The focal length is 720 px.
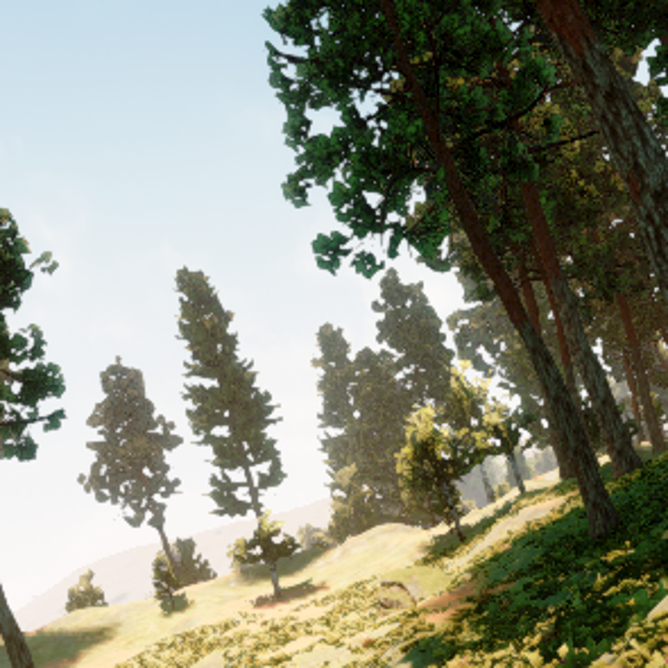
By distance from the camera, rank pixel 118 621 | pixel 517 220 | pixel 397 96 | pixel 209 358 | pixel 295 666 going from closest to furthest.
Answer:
pixel 295 666, pixel 397 96, pixel 517 220, pixel 118 621, pixel 209 358

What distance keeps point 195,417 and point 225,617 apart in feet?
76.2

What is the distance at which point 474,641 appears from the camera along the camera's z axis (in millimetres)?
14623

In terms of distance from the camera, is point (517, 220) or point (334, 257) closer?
point (334, 257)

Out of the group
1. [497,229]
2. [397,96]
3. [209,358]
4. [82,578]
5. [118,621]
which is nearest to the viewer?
[397,96]

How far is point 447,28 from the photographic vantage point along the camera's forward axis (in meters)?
21.6

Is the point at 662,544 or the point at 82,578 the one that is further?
the point at 82,578

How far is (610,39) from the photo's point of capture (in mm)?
35650

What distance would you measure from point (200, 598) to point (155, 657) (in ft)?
41.6

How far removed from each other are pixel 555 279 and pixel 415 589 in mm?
14271

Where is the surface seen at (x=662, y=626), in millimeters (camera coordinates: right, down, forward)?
(3224, 2858, 6417)

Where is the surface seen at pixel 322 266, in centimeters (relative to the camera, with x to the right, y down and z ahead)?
(-17, -155, 1872)

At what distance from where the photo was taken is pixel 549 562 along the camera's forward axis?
17.5 m

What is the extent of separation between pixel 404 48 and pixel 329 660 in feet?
57.2

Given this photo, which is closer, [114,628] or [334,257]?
[334,257]

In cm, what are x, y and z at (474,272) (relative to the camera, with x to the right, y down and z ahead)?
(802, -319, 4082)

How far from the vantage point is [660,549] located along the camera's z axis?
12890mm

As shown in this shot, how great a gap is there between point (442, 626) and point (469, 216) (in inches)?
422

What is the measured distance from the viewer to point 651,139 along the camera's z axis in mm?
15455

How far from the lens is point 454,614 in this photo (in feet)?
54.1

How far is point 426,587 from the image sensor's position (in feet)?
80.2

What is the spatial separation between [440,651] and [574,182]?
2913cm

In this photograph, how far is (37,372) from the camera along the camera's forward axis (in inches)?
1055
